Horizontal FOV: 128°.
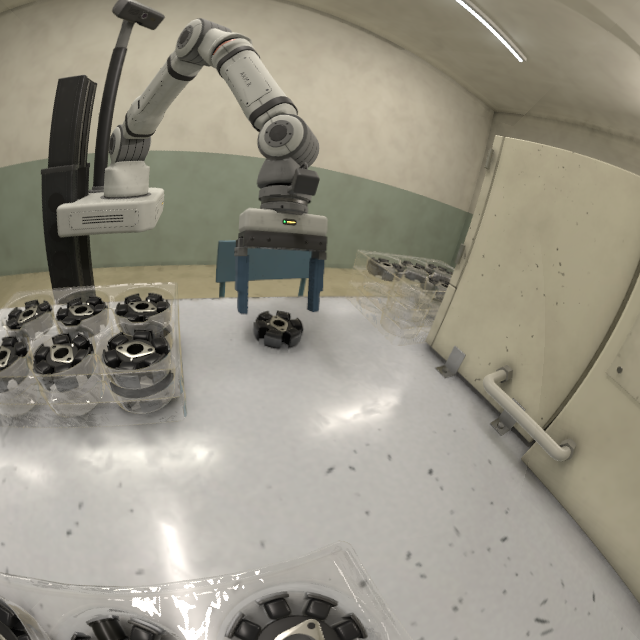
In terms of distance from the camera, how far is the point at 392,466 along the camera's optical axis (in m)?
0.244

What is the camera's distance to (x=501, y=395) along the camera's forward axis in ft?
0.873

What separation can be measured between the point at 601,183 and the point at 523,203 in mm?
112

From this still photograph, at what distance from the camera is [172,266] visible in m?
2.382

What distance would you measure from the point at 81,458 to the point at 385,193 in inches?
129.18

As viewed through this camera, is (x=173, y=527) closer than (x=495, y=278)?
Yes

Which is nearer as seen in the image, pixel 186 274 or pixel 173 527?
pixel 173 527

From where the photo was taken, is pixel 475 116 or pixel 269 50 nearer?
pixel 269 50

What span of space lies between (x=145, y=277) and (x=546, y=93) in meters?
4.327

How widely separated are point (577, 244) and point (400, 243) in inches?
131.92

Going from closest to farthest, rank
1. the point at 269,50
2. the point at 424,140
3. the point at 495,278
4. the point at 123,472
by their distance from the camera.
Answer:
the point at 123,472
the point at 495,278
the point at 269,50
the point at 424,140

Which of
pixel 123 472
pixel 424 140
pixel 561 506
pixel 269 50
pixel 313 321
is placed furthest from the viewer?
pixel 424 140

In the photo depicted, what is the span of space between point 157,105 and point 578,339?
88.1 centimetres

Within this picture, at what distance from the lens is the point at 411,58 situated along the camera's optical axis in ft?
6.798

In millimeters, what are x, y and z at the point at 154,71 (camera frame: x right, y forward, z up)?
(-1330, 1403, 1997)

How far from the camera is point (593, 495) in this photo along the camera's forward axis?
0.165 metres

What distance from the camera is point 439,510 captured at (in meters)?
0.204

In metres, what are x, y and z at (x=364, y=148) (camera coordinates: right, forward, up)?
(0.453, 2.537, 1.746)

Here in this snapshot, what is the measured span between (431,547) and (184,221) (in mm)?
2667

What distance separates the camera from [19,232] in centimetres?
147.7

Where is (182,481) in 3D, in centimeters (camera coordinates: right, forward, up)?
(-11.1, 18.7, -13.0)

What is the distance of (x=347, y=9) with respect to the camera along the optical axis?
144.9 cm

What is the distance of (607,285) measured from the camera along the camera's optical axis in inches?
7.59
